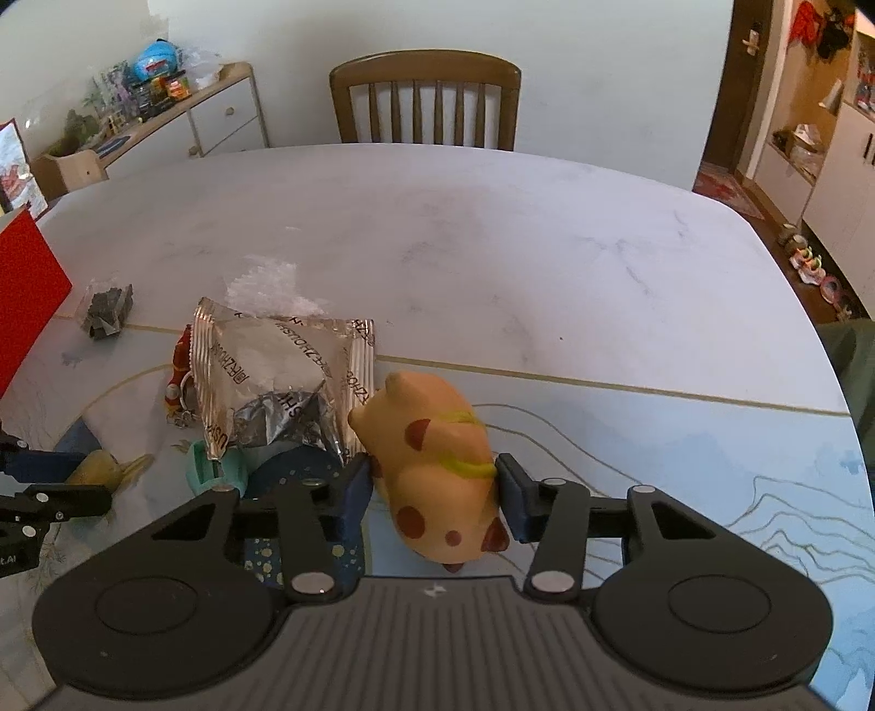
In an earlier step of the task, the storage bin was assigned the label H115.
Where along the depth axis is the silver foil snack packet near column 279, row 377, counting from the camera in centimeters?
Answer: 15.9
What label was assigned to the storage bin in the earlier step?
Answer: H115
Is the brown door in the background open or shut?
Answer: It appears shut.
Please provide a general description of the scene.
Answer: A black gripper is positioned over a table with a marbled and blue patterned surface, on which various small items rest. Beyond the table are a slatted wooden chair, a cabinet with assorted objects on top, and a pale wall. An entrance area with a door and storage is visible to the right.
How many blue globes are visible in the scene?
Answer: One.
